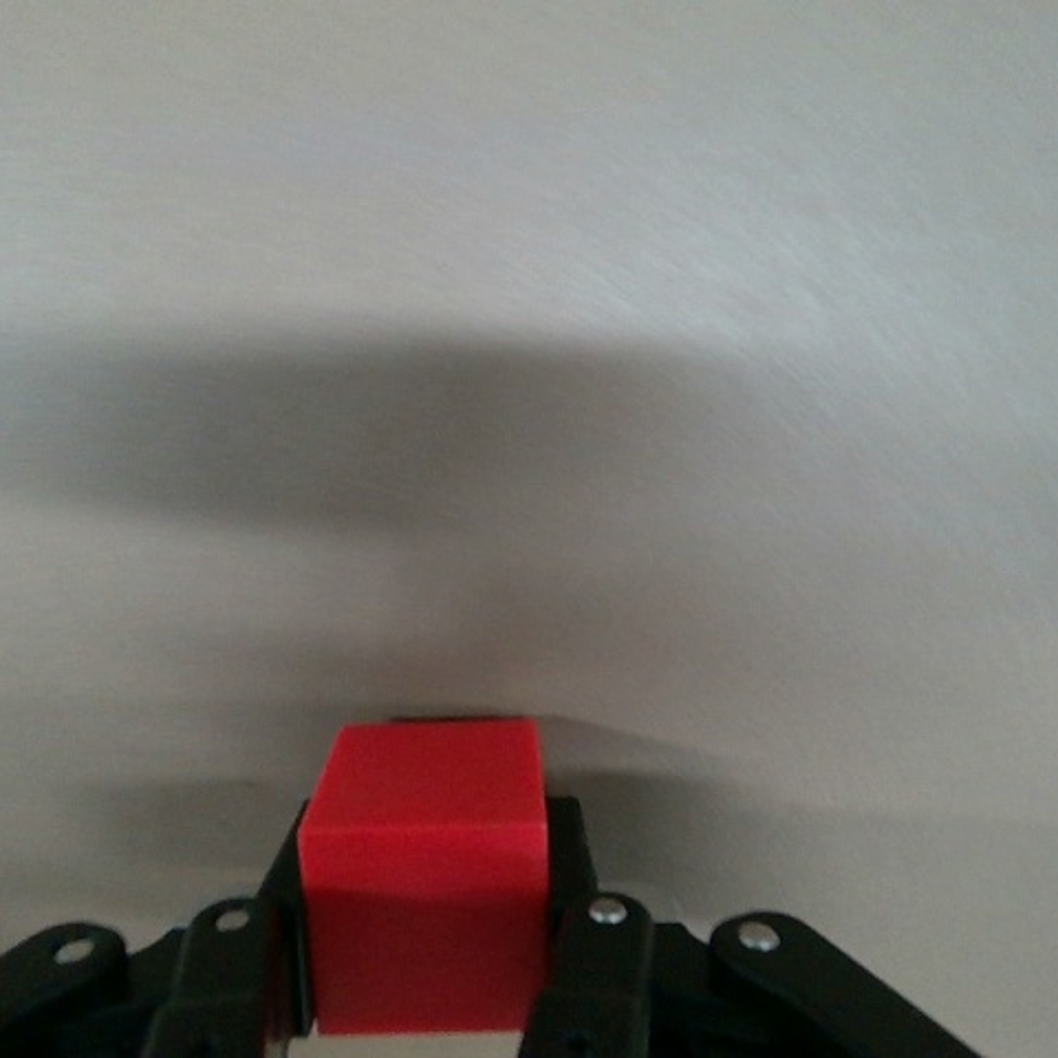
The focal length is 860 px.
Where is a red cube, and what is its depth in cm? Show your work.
Location: (426, 843)
Edges: (303, 877), (547, 877)
Apparent span = 547 - 303 = 244 px
True span ≈ 3.5 cm
Distance = focal length * true span / apparent span = 860 * 3.5 / 244 = 12.3 cm
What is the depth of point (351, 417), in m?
0.146
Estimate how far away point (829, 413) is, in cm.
13.9
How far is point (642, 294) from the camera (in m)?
0.138
